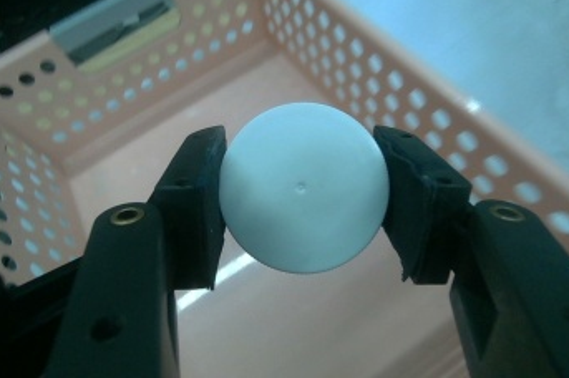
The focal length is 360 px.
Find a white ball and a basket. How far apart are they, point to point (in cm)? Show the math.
White ball: pixel (306, 188), depth ≈ 8.9 cm
Basket: pixel (72, 133), depth ≈ 26.5 cm
Difference across the image ≈ 16.4 cm
Depth difference = 26.5 - 8.9 = 17.6 cm
Total distance = √(difference across the image² + depth difference²) = √(16.4² + 17.6²) = 24.1 cm
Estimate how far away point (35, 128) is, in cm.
24.7
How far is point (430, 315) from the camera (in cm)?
18.3
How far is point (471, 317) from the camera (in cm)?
7.3
